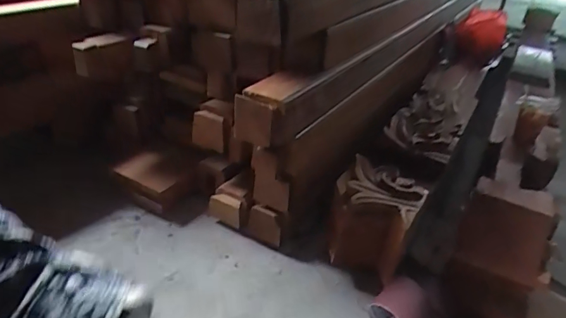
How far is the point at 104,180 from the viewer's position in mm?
1208

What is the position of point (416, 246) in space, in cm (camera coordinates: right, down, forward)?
(33.3, 21.9, 107.3)

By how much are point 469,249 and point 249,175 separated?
0.533m

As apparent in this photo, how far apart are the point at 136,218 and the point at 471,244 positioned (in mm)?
806

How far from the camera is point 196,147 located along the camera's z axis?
1.142 meters

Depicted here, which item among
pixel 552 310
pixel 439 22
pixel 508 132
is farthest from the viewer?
pixel 439 22

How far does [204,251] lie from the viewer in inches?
40.32

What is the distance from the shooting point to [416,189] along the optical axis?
3.286 feet

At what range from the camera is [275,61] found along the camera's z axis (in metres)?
0.955

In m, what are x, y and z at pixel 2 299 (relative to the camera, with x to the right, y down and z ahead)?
(-0.166, 0.083, 0.254)

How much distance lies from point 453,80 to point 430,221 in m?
0.938

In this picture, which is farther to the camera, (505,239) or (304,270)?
(304,270)

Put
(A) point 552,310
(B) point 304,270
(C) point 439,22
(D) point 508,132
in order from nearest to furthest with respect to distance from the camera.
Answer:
(A) point 552,310 < (B) point 304,270 < (D) point 508,132 < (C) point 439,22

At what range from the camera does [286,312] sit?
90.7 cm

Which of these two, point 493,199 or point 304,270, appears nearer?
point 493,199

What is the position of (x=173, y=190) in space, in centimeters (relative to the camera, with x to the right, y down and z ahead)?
(-31.5, 9.0, 124.0)

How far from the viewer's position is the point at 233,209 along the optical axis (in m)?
1.094

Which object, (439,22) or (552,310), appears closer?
(552,310)

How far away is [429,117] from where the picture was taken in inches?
57.62

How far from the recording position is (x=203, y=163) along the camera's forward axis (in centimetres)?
116.0

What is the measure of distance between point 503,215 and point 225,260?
618mm

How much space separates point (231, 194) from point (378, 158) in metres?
0.388

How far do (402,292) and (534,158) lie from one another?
1.703ft
